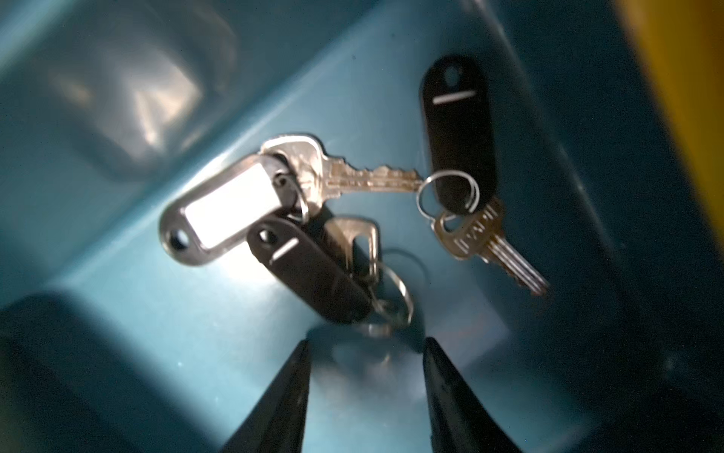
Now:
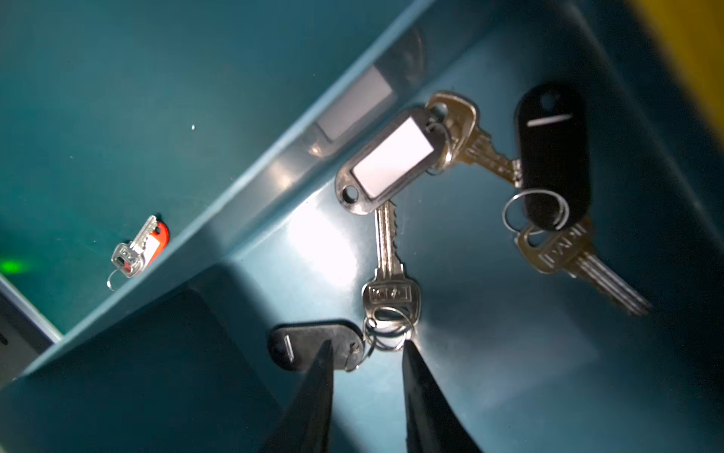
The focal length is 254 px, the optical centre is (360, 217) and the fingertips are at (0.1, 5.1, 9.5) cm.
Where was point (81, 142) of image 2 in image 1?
out of view
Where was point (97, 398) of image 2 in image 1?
out of view
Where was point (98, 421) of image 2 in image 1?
out of view
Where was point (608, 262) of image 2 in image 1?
[514, 244]
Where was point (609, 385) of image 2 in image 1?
[516, 361]
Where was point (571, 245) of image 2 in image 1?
[484, 229]
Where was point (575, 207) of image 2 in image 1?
[485, 189]
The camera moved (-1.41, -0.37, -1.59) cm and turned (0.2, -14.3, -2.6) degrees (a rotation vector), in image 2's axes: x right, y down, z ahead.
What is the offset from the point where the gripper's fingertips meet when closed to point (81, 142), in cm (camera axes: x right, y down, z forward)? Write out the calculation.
Same point in image 1: out of view, so can't triangulate
Depth by eye: about 19.6 cm
Right of the camera: about -21.7 cm
Down from the camera: about -5.4 cm
Offset = (right, down, depth) - fingertips = (-21.7, -5.4, 19.6) - (0.1, 5.1, 9.5) = (-21.8, -10.5, 10.1) cm
Between the fingers? no
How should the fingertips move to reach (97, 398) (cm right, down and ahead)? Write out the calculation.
Same point in image 1: out of view, so can't triangulate
Depth by eye: about 7.9 cm
Right of the camera: about -8.2 cm
Down from the camera: about 5.3 cm
Offset = (right, down, depth) - fingertips = (-8.2, 5.3, 7.9) - (0.1, 5.1, 9.5) = (-8.3, 0.2, -1.6) cm
Between the fingers? no
